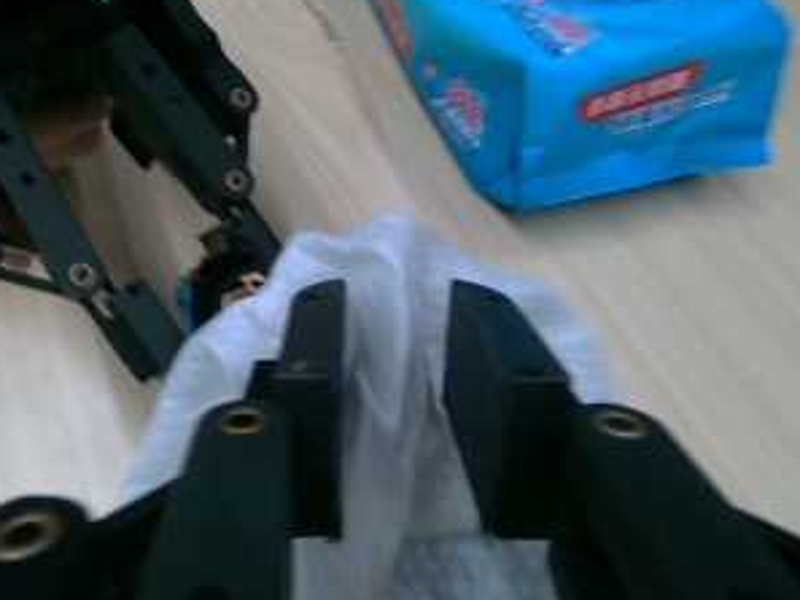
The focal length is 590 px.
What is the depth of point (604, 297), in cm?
21.7
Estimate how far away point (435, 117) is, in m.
0.250
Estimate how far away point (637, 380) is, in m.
0.199
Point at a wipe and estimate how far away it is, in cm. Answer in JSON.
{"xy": [593, 68], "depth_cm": 19.3}
